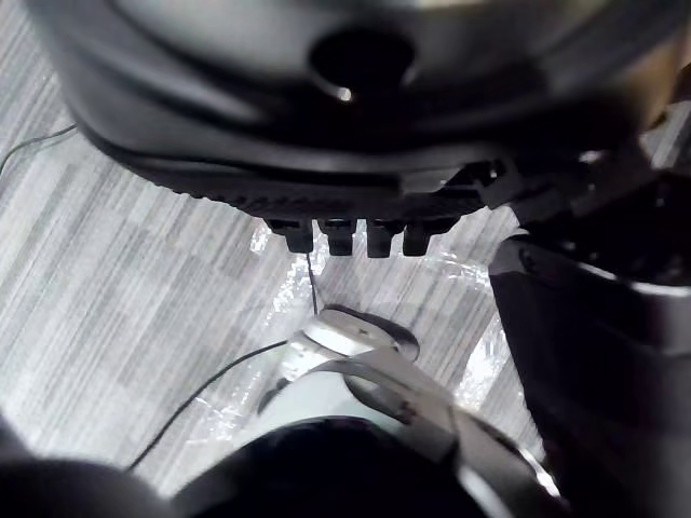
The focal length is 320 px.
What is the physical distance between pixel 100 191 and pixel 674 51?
832 mm

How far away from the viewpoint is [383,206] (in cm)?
7.9

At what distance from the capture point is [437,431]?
8.3cm

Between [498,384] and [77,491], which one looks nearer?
[77,491]

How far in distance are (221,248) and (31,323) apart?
1.409ft

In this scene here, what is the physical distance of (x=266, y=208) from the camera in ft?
0.268

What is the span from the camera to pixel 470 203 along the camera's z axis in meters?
0.082

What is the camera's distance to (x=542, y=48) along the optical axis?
0.036m

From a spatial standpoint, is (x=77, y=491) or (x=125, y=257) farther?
(x=125, y=257)

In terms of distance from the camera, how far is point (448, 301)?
0.641 metres

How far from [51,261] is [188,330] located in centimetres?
31.7

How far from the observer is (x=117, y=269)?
641 mm

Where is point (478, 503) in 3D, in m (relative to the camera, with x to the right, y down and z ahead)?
(0.024, 0.047, 0.066)

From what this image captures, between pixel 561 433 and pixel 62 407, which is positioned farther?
pixel 62 407

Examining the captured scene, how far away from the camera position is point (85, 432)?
654 mm

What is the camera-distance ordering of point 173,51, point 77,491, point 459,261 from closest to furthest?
point 173,51 < point 77,491 < point 459,261

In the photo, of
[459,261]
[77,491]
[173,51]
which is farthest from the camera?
[459,261]

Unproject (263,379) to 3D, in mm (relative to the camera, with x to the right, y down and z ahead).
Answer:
(-188, 202, 632)

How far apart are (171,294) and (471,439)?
68.5 cm

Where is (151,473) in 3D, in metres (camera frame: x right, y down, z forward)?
(-0.424, 0.401, 0.653)

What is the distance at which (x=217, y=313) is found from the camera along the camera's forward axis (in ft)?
2.080

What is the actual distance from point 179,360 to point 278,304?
0.752 feet

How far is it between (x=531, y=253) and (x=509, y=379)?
693 millimetres
